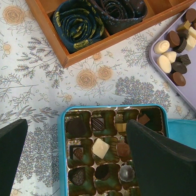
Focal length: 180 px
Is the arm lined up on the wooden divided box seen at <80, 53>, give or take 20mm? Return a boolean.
False
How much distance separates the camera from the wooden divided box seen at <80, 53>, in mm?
Approximately 292mm
